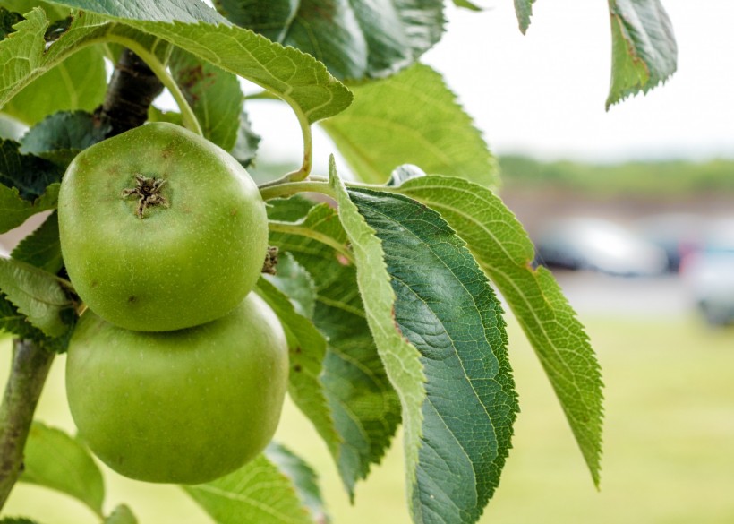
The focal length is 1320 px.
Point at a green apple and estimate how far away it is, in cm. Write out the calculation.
Pixel: (179, 393)
Edge pixels: (72, 408), (286, 379)
Size in pixels = √((286 − 72)² + (408 − 379)²) = 216 px
Physical size ≈ 7.1 cm
Depth = focal length × physical size ÷ size in pixels = 1320 × 7.1 ÷ 216 = 43.4 cm
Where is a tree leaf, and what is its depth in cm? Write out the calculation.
Pixel: (444, 358)
Edge pixels: (409, 200), (476, 517)
Size in pixels = √((476 − 409)² + (517 − 200)²) = 324 px
Physical size ≈ 10.0 cm
Depth = focal length × physical size ÷ size in pixels = 1320 × 10.0 ÷ 324 = 40.7 cm
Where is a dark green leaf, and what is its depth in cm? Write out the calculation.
Pixel: (525, 300)
Edge pixels: (442, 176), (598, 483)
Size in pixels = √((598 − 442)² + (483 − 176)²) = 344 px
Physical size ≈ 11.8 cm
Depth = focal length × physical size ÷ size in pixels = 1320 × 11.8 ÷ 344 = 45.3 cm
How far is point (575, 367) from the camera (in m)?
0.450
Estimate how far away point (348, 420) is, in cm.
53.7
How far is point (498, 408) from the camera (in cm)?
40.7
